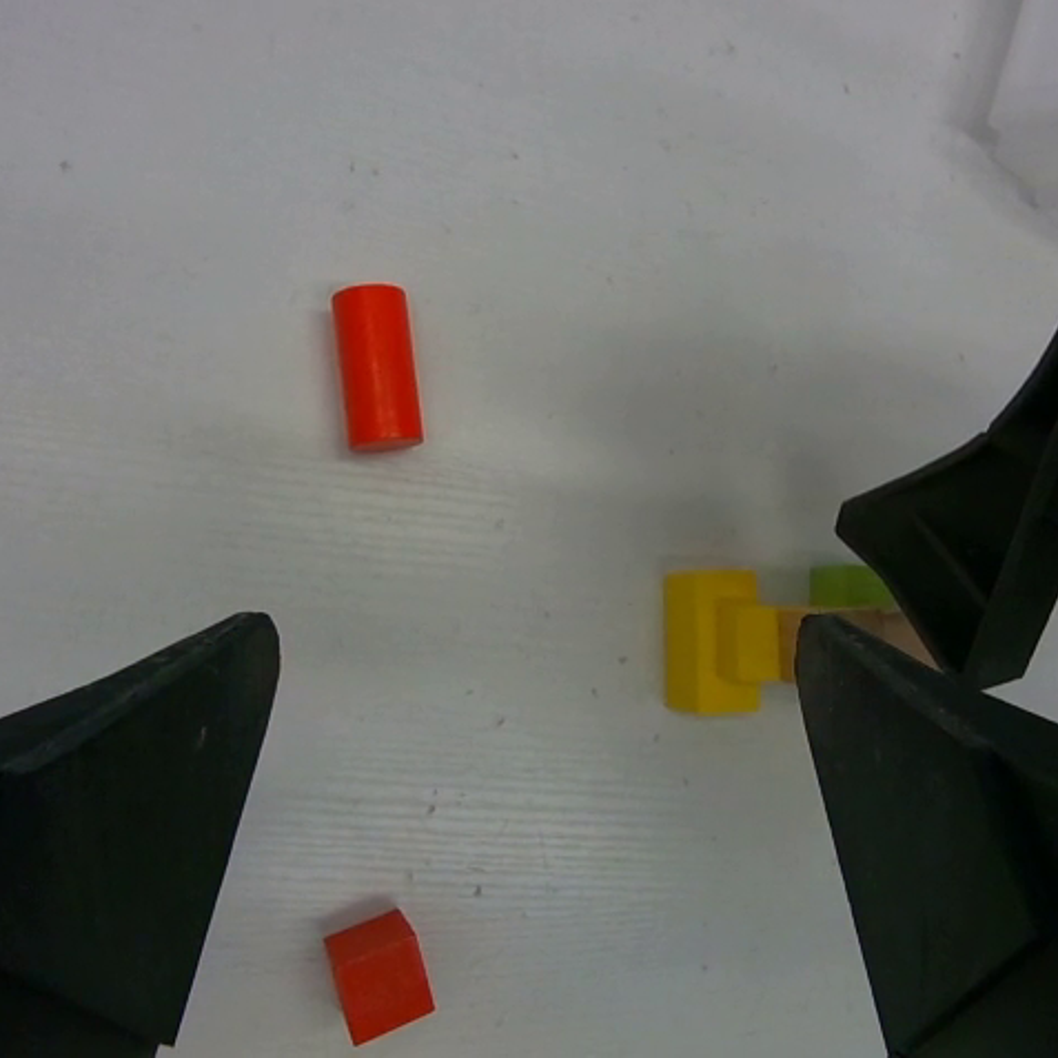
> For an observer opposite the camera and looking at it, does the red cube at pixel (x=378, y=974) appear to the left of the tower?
no
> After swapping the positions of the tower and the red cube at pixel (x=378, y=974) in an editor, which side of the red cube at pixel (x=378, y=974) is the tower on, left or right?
left
